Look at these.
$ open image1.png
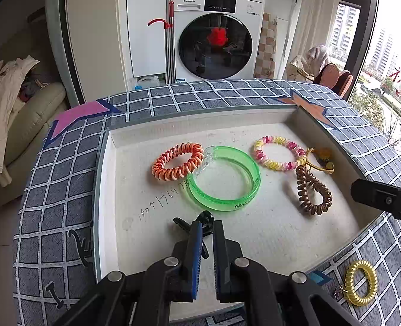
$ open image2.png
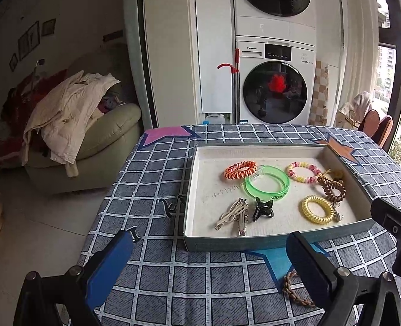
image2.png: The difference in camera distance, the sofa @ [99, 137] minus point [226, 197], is 557 mm.
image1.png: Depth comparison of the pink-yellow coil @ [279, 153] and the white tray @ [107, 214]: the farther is the pink-yellow coil.
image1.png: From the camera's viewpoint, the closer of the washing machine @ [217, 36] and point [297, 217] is point [297, 217].
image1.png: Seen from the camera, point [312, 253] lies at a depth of 134 mm.
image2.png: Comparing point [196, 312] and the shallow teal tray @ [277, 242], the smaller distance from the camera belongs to point [196, 312].
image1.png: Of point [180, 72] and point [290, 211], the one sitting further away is point [180, 72].
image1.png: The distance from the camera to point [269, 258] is 134 mm.
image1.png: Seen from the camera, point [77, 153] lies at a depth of 228 mm.
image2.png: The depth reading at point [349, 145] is 400 mm.
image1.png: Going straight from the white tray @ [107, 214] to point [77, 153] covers 138 mm.
